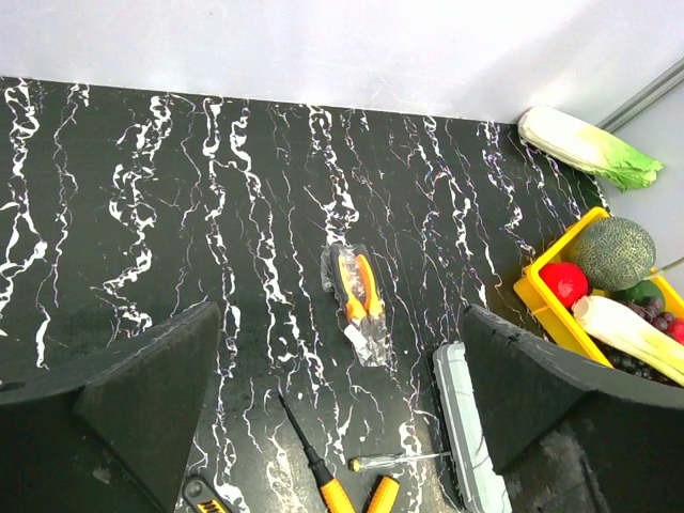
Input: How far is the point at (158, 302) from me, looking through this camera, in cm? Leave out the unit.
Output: 47.7
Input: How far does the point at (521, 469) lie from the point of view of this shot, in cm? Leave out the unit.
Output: 9.9
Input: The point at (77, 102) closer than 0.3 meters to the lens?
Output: no
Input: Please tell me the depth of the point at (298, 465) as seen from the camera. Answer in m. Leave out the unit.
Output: 0.459
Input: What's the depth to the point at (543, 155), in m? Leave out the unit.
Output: 0.834
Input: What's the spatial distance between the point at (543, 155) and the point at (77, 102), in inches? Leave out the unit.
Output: 31.8
